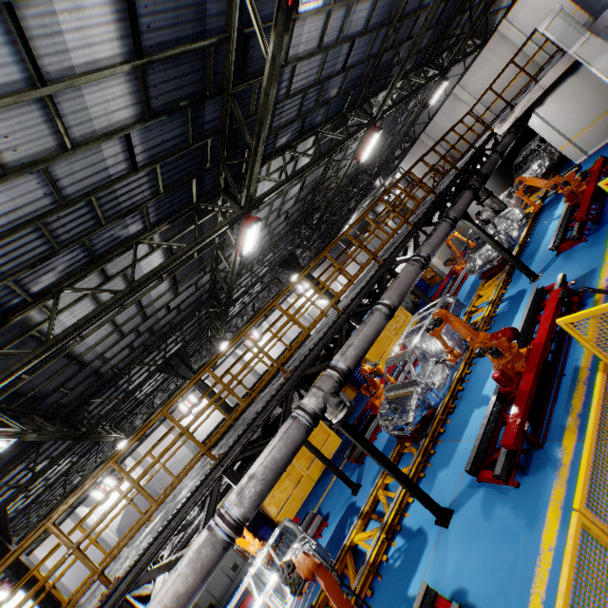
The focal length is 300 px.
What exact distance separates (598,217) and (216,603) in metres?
18.6

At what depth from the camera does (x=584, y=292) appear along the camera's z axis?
756cm

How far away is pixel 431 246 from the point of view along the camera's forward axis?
8.16 metres

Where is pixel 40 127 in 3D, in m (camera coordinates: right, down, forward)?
(-3.65, -2.44, 4.21)

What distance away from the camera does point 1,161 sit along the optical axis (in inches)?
163

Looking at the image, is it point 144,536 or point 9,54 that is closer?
point 9,54

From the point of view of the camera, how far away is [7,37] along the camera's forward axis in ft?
11.0

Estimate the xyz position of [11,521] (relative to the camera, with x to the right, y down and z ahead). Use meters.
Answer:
(-14.91, 11.08, 15.52)

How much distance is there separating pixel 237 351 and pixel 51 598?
20.6 m

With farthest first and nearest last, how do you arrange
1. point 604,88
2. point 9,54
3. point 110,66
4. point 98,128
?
point 604,88, point 98,128, point 110,66, point 9,54

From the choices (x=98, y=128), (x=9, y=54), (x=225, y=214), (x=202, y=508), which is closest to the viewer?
(x=9, y=54)

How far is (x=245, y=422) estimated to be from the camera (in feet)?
20.8

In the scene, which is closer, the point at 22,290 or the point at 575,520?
the point at 575,520

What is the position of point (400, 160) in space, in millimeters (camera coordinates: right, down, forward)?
(8980, -13404, 28312)

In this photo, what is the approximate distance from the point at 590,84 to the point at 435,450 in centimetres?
1664

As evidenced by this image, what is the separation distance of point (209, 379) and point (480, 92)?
3143cm

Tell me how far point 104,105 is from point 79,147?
2.46ft

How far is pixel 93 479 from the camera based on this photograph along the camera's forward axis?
4.68 meters

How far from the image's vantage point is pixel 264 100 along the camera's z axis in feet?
19.4

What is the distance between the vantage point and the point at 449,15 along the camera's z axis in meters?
14.0

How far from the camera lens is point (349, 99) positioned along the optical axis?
1161 cm

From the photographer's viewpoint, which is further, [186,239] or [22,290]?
[186,239]

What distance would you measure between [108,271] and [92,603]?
6.41m
